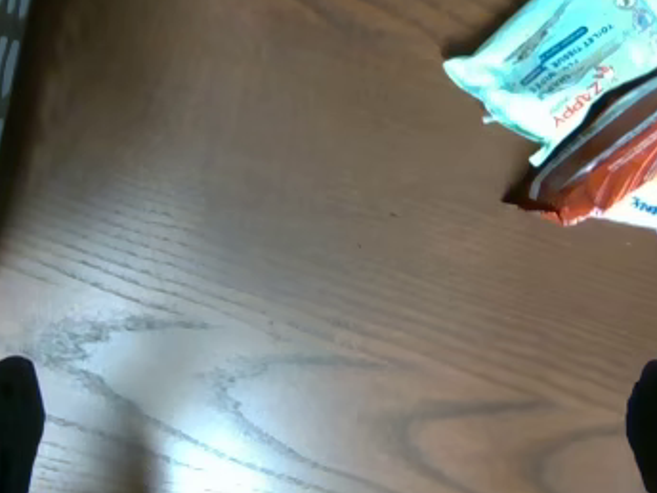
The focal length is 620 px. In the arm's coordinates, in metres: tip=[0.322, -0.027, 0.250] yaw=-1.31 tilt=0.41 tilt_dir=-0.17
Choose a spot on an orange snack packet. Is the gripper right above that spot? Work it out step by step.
Orange snack packet: at (621, 174)
Spot straight below the gripper: (245, 195)
Gap right in the picture ≈ 0.201 m
Gap up in the picture ≈ 0.016 m
Picture right, in the arm's axes = (cos(yaw), sin(yaw)) = (cos(-1.31), sin(-1.31)) = (0.258, -0.966)
Picture up, in the arm's axes = (-sin(yaw), cos(yaw)) = (0.966, 0.258)
Move = gap right × picture right + gap up × picture up = 0.201 × (0.258, -0.966) + 0.016 × (0.966, 0.258) = (0.067, -0.190) m
Goal = tip + move = (0.322, -0.027) + (0.067, -0.190) = (0.389, -0.217) m
Distance to move = √(0.067² + (-0.190)²) = 0.201 m
Lined up (within 0.02 m)? 0.201 ≥ 0.02, so no
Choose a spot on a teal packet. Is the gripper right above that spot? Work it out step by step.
Teal packet: at (596, 31)
Spot straight below the gripper: (245, 195)
Gap right in the picture ≈ 0.193 m
Gap up in the picture ≈ 0.095 m
Picture right, in the arm's axes = (cos(yaw), sin(yaw)) = (cos(-1.31), sin(-1.31)) = (0.258, -0.966)
Picture up, in the arm's axes = (-sin(yaw), cos(yaw)) = (0.966, 0.258)
Move = gap right × picture right + gap up × picture up = 0.193 × (0.258, -0.966) + 0.095 × (0.966, 0.258) = (0.142, -0.162) m
Goal = tip + move = (0.322, -0.027) + (0.142, -0.162) = (0.464, -0.189) m
Distance to move = √(0.142² + (-0.162)²) = 0.215 m
Lined up (within 0.02 m)? 0.215 ≥ 0.02, so no
